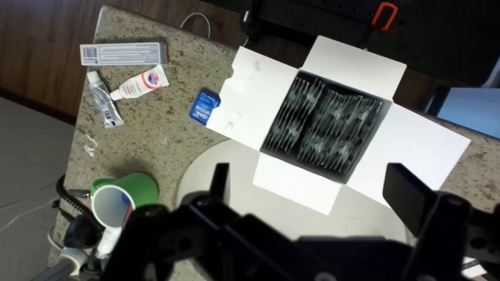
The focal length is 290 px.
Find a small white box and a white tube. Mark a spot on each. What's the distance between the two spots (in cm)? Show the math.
Small white box: pixel (120, 54), depth ≈ 45.9 cm
White tube: pixel (150, 80), depth ≈ 48.0 cm
Gap across the image ≈ 5.5 cm
Depth gap = 48.0 - 45.9 = 2.1 cm
Distance = sqrt(gap across the image^2 + depth gap^2) = sqrt(5.5^2 + 2.1^2) = 5.9 cm
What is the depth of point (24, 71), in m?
1.468
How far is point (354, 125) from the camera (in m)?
0.326
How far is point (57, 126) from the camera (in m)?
1.311
